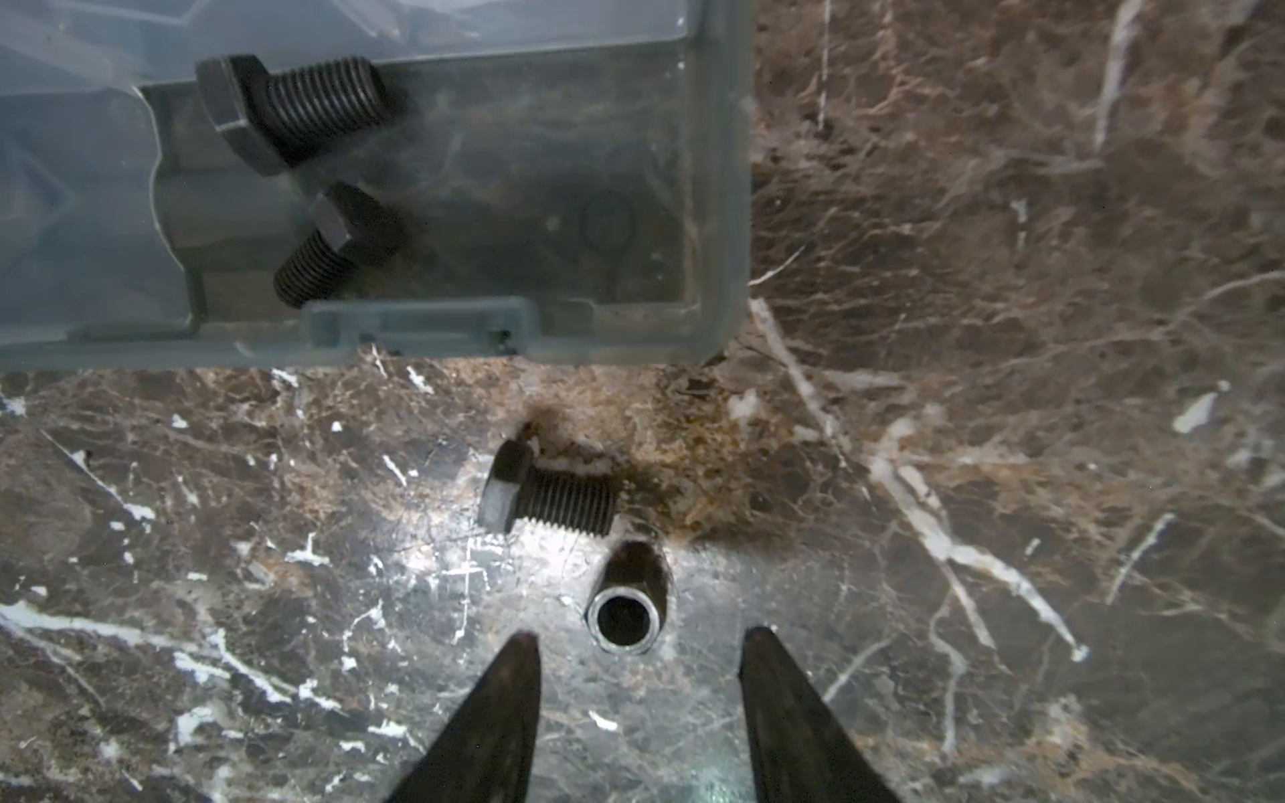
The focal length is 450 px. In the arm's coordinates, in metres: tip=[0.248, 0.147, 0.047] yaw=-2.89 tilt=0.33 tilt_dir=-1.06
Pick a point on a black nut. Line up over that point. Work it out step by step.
Black nut: at (627, 607)
Spot straight below the gripper: (653, 576)
Error right in the image ≈ -0.008 m
Error up in the image ≈ -0.010 m
Image right, in the arm's axes = (cos(yaw), sin(yaw)) = (cos(-2.89), sin(-2.89)) = (-0.969, -0.249)
Image up, in the arm's axes = (-sin(yaw), cos(yaw)) = (0.249, -0.969)
Move = error right × image right + error up × image up = -0.008 × (-0.969, -0.249) + (-0.010) × (0.249, -0.969) = (0.005, 0.012) m
Goal = tip + move = (0.248, 0.147) + (0.005, 0.012) = (0.253, 0.159) m
Length of the move = √(0.005² + 0.012²) = 0.013 m
Lined up already (within 0.02 m)? 0.013 < 0.02, so yes
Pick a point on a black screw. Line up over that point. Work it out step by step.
Black screw: at (550, 496)
Spot straight below the gripper: (653, 576)
Error right in the image ≈ -0.027 m
Error up in the image ≈ 0.022 m
Image right, in the arm's axes = (cos(yaw), sin(yaw)) = (cos(-2.89), sin(-2.89)) = (-0.969, -0.249)
Image up, in the arm's axes = (-sin(yaw), cos(yaw)) = (0.249, -0.969)
Move = error right × image right + error up × image up = -0.027 × (-0.969, -0.249) + 0.022 × (0.249, -0.969) = (0.032, -0.015) m
Goal = tip + move = (0.248, 0.147) + (0.032, -0.015) = (0.280, 0.132) m
Length of the move = √(0.032² + (-0.015)²) = 0.035 m
Lined up already (within 0.02 m)? 0.035 ≥ 0.02, so no
